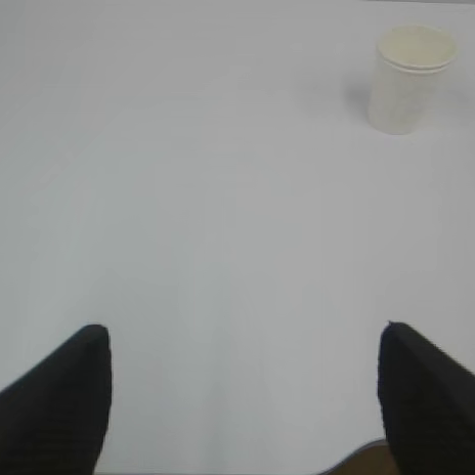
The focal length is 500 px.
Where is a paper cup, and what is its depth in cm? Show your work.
Pixel: (415, 53)
Opposite edges: (376, 62), (433, 92)
Size in the image = √((433 - 376)² + (92 - 62)²) = 64 px
True size ≈ 6.1 cm
Distance = focal length × true size / size in the image = 500 × 6.1 / 64 = 47.7 cm
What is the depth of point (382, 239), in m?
0.442
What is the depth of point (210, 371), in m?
0.363
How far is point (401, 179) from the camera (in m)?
0.490
